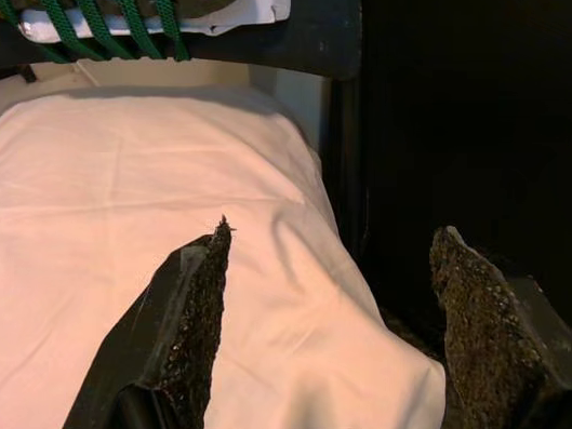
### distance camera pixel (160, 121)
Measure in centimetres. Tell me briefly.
Along the camera's viewing axis, pixel (160, 121) is 39.9 centimetres out.

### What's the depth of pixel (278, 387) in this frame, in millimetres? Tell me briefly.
The distance from the camera to pixel (278, 387) is 240 millimetres.

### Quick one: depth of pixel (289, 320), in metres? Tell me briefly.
Pixel (289, 320) appears at a camera distance of 0.262 metres.

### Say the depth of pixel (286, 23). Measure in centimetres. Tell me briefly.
The distance from the camera to pixel (286, 23) is 38.7 centimetres.

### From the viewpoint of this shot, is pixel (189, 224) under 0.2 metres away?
no

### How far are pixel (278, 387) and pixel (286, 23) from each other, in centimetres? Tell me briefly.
The 3D distance between pixel (278, 387) and pixel (286, 23) comes to 30.4 centimetres.

